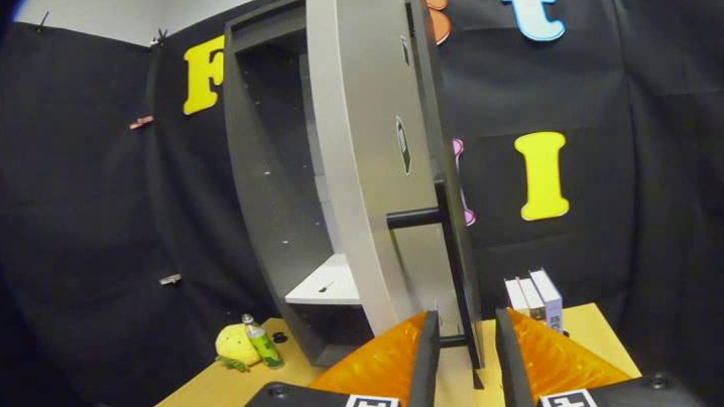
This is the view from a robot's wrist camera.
(1) Report the depth value at the point at x=190, y=208.
Solution: Estimated at 1.150 meters.
(2) How far would I have to move to get from the cabinet at x=264, y=180 to the point at x=246, y=104 in a straight line?
Solution: roughly 0.178 meters
(3) distance the point at x=630, y=103 and the point at x=303, y=86
Solution: roughly 0.996 meters
